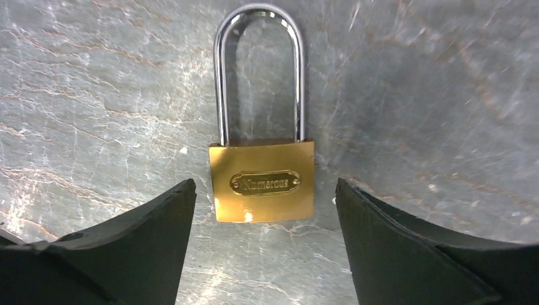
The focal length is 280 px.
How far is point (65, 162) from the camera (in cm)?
17.2
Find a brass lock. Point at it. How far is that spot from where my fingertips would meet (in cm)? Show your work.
Where the fingertips would meet: at (266, 185), depth ≈ 14.9 cm
Brass lock: at (264, 181), depth ≈ 14.9 cm
Forward = object depth - fingertip depth = 14.9 - 14.9 = 0.0 cm
Right of the fingertips ≈ -0.1 cm
Down from the fingertips ≈ -0.2 cm
Straight-line distance = √(forward² + right² + down²) = √(0.0² + (-0.1)² + (-0.2)²) = 0.2 cm
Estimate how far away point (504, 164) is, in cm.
15.4
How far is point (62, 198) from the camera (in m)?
0.180
